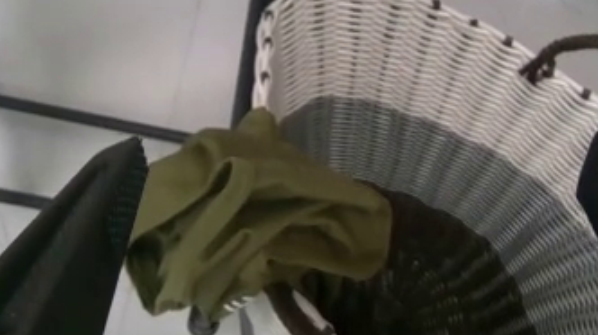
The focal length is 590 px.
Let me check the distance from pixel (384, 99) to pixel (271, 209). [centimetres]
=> 30.0cm
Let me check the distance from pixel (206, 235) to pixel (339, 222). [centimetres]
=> 8.0cm
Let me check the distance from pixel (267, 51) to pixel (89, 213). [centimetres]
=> 31.2cm
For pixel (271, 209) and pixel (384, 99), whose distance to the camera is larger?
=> Pixel (384, 99)
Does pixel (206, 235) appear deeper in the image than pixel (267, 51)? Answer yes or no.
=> No
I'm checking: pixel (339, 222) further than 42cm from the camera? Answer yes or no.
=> No
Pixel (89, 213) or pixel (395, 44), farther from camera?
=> Pixel (395, 44)
